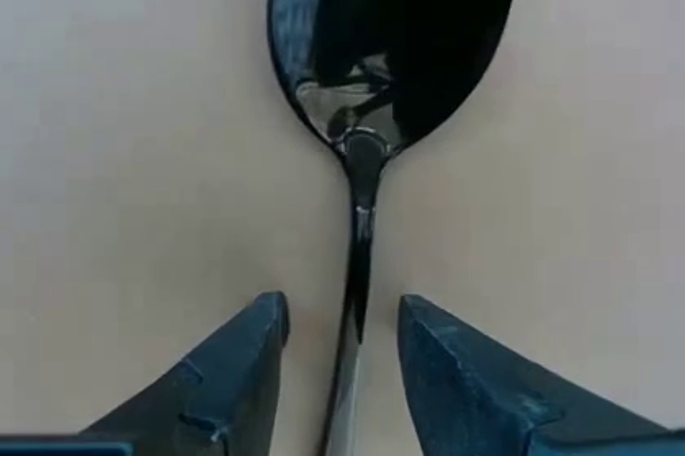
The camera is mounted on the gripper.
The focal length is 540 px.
**Question:** How far to the left or right of where the gripper is pointing is the dark spoon located at (393, 25)? Give it in meters.
**Answer:** right by 0.005 meters

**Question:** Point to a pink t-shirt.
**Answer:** can't see any pink t-shirt

**Question:** Measure how far the thin handle is from the gripper's fingertips. Give it in meters.
**Answer:** 0.013 meters

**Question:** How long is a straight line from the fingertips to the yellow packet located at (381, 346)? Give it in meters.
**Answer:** yellow packet not visible

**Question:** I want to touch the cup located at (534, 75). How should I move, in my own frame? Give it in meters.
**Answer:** not visible

